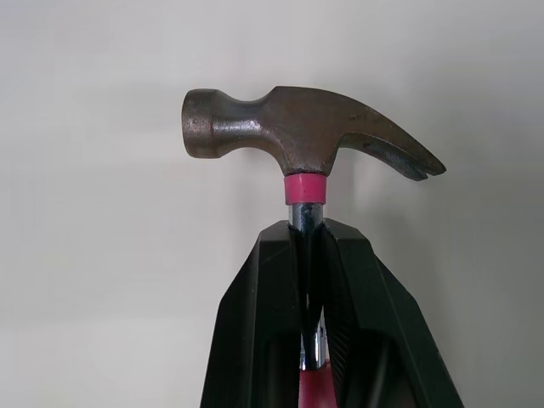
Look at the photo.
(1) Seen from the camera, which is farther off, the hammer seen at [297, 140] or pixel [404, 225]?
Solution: Probably pixel [404, 225].
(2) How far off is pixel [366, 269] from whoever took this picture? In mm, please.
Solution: 68 mm from the camera.
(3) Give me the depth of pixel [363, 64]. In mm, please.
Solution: Somewhere near 130 mm.
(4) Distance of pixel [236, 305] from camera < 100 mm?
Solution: Yes
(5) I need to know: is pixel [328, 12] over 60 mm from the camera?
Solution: Yes
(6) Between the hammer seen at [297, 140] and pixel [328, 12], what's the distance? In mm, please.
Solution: Roughly 78 mm.
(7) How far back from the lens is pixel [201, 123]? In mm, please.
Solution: Its depth is about 93 mm.
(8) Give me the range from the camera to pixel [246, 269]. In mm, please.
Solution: Pixel [246, 269] sits about 73 mm away.
